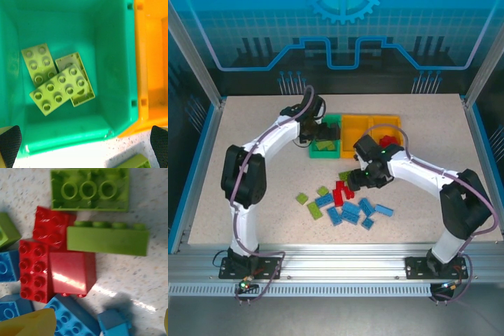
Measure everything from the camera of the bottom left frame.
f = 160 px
Lateral offset, tool tip to the red legos located at [72, 272]? Give it in centimetres. Reply in plain English.
Answer:
My estimate is 3.2 cm to the left.
How far is the red legos located at [72, 272] from where the picture was taken? Give it in centimetres. Reply in plain English.
Answer:
The camera is 13.3 cm from the red legos located at [72, 272].
How long is a straight line from the fingertips to the lime green brick located at [107, 240]? Give it in centimetres. Reply in plain English.
Answer:
roughly 5.5 cm
How much higher or lower than the tool line is the red legos located at [72, 272], as seen by the wrist camera? Give it in centimetres. Reply in plain English.
Answer:
Roughly 0.2 cm up.
